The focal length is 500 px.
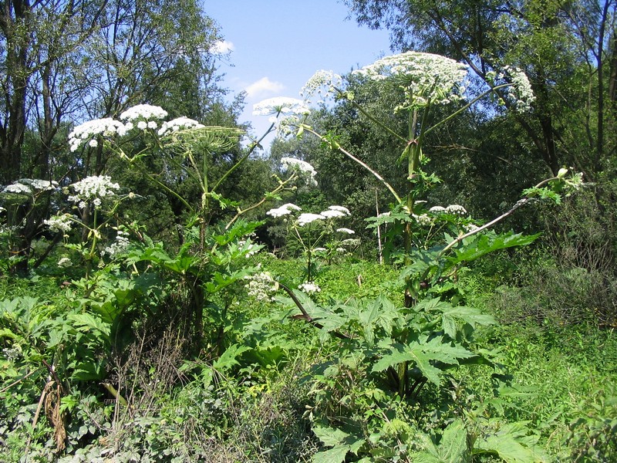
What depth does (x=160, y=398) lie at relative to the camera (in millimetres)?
3629

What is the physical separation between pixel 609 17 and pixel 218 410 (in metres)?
9.55

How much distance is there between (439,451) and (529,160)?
1083 centimetres

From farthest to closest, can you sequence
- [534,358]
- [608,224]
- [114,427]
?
[608,224], [534,358], [114,427]

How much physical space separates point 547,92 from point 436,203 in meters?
4.89

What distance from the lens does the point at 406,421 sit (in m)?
3.11

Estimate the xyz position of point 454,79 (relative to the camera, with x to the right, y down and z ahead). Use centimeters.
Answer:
(98, -102, 335)

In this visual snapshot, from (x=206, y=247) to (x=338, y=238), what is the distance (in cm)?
697

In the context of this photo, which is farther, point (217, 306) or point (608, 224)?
point (608, 224)

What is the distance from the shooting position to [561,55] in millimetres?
9312

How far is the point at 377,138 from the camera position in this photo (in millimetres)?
18750

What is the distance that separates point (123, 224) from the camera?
412cm

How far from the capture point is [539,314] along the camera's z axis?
666 centimetres

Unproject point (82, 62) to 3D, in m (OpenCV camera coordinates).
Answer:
(-4.38, -3.28, 9.66)

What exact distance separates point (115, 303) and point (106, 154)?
805 cm

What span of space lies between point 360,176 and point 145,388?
18.4 meters

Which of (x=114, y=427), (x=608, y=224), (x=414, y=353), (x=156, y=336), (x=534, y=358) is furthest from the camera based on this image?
(x=608, y=224)

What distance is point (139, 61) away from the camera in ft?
34.3

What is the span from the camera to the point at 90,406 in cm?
376

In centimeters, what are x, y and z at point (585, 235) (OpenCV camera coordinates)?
(405, 6, 728)

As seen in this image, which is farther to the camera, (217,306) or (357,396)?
(217,306)

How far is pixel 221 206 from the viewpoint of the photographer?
13.0 ft

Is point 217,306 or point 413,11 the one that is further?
point 413,11
